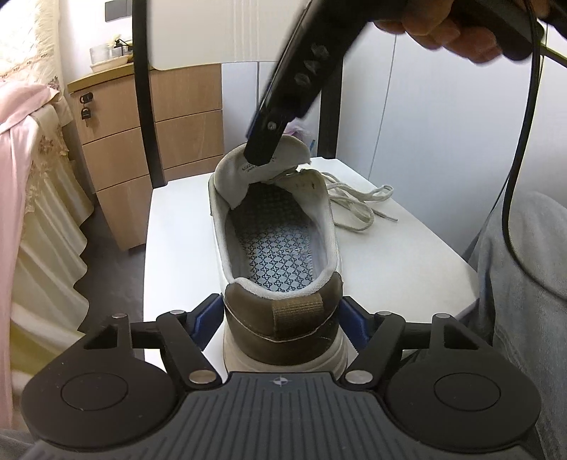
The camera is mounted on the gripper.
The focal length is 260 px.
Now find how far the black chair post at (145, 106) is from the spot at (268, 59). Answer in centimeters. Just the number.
20.0
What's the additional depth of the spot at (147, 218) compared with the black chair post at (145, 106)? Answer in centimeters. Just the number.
42.5
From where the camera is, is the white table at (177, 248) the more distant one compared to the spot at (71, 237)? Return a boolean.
false
